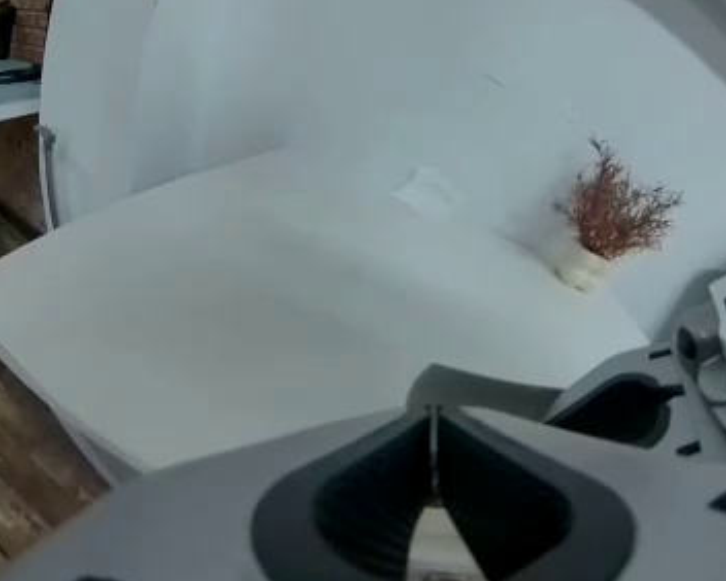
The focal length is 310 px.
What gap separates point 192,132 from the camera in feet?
2.058

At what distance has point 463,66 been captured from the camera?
46.1cm

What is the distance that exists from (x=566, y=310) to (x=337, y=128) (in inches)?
21.51

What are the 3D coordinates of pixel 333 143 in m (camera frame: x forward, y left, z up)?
(0.601, 0.070, 0.297)

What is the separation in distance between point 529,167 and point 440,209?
0.667 ft

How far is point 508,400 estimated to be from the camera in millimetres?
184

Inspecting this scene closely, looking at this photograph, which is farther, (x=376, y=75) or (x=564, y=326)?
(x=376, y=75)

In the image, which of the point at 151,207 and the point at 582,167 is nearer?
the point at 151,207

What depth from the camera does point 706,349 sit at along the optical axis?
89 mm

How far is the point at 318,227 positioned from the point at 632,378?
14.17 inches

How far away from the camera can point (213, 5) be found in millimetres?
453

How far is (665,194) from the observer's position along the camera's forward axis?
45.7 centimetres

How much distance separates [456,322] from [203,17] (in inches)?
27.71

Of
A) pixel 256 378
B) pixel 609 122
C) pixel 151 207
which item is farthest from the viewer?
pixel 609 122

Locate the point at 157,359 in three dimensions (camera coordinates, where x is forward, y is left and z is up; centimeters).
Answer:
(19.1, 13.2, -4.5)

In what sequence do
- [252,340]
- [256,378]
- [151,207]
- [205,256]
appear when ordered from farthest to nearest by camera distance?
[151,207]
[205,256]
[252,340]
[256,378]

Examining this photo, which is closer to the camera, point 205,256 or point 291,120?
point 205,256

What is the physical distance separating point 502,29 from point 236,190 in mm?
525

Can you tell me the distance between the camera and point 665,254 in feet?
1.718

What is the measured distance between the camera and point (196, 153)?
67.3 centimetres

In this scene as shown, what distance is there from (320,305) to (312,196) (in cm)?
24.6

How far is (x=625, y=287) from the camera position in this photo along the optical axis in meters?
0.597

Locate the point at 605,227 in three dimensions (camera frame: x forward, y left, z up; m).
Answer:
(0.438, -0.428, 0.107)
